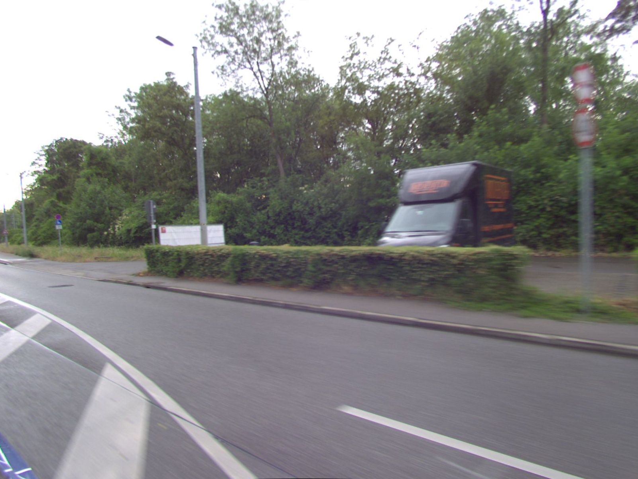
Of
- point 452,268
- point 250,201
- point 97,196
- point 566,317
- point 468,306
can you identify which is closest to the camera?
point 566,317

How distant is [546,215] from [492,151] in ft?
11.8

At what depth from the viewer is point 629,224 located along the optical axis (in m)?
16.1

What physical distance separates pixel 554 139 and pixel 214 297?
16.6 metres

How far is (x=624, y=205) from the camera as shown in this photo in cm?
1601

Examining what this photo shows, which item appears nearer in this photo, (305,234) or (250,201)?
(305,234)

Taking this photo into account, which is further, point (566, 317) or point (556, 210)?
point (556, 210)

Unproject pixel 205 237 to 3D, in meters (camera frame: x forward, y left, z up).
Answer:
(17.04, 4.93, 0.08)

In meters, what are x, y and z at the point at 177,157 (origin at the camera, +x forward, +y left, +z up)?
(37.18, 13.41, 7.49)

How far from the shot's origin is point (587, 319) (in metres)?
6.00

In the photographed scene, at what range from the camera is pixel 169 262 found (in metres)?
14.8

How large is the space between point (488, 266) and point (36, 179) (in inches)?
3156

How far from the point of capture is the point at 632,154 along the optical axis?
16.1 m

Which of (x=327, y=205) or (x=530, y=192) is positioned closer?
(x=530, y=192)

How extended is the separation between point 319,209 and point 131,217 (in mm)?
18994

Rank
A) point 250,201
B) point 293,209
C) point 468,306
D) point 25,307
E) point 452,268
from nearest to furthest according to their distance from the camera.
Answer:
point 468,306
point 452,268
point 25,307
point 293,209
point 250,201

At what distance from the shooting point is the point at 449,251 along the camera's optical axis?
778 centimetres

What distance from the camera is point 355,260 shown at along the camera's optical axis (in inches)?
366

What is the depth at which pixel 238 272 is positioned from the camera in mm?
11847

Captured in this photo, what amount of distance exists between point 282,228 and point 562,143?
53.1 feet

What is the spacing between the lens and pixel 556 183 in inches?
682

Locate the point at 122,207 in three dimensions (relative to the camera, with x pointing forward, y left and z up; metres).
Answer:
(39.53, 19.89, 3.11)

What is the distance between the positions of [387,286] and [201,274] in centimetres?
710
